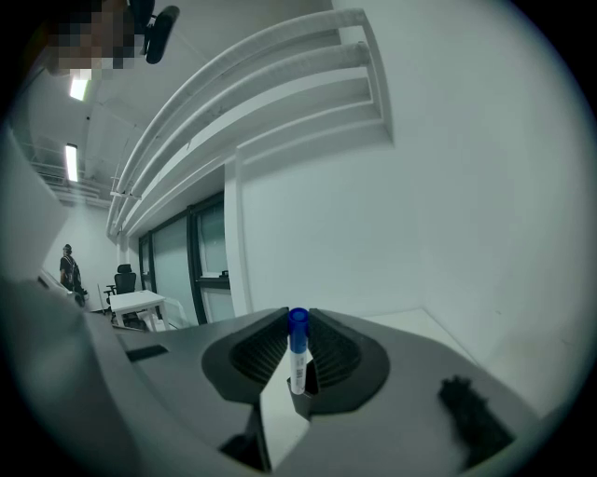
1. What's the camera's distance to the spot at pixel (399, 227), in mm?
561
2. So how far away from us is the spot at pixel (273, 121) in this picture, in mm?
807
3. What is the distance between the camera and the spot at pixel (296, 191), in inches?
28.7
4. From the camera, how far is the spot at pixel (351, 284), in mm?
624
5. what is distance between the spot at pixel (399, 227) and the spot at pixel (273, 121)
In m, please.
1.029
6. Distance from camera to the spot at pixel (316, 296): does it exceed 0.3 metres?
Yes.
